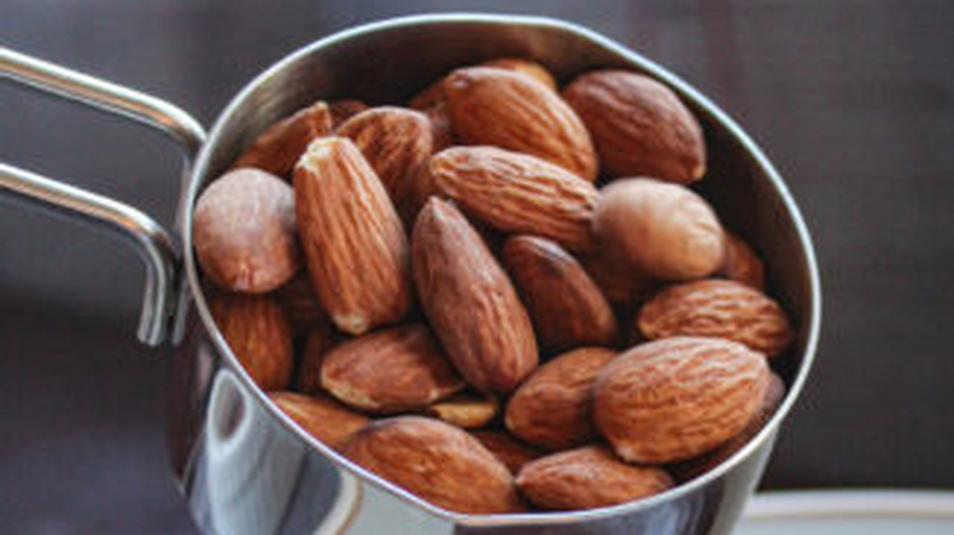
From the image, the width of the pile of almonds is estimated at 3 inches.
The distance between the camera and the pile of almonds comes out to 14 inches.
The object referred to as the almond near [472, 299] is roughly 1 inch long.
